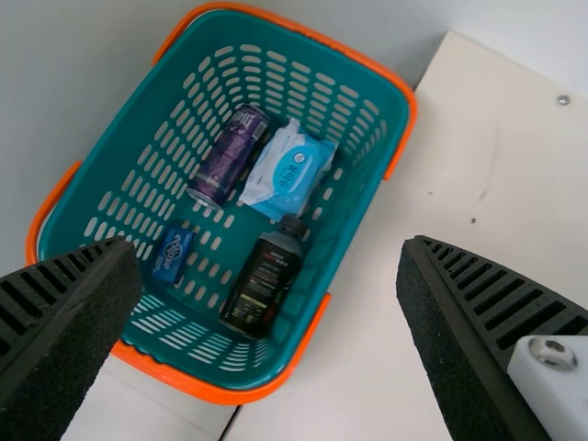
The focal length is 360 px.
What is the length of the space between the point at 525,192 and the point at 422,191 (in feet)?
0.40

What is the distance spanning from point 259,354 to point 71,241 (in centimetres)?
21.8

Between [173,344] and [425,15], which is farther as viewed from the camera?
[425,15]

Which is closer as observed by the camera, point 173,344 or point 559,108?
point 173,344

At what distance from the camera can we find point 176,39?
1.207ft

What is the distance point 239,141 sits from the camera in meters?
0.50

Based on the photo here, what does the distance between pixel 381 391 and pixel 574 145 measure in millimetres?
372

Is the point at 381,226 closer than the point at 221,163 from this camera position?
Yes

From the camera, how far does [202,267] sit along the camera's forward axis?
0.52 meters

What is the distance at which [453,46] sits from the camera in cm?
45.7

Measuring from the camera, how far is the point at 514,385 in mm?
64

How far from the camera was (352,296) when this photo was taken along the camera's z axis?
1.238ft

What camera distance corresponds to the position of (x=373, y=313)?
37.4cm

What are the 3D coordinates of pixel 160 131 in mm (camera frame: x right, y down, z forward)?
(-152, -95, 406)

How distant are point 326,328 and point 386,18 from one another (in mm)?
429

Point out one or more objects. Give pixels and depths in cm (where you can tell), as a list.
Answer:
- basket (344, 253)
- dark coffee bottle (264, 288): 44.4 cm

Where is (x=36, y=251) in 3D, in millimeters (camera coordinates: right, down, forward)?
(-239, 34, 329)

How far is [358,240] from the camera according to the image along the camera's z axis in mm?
392
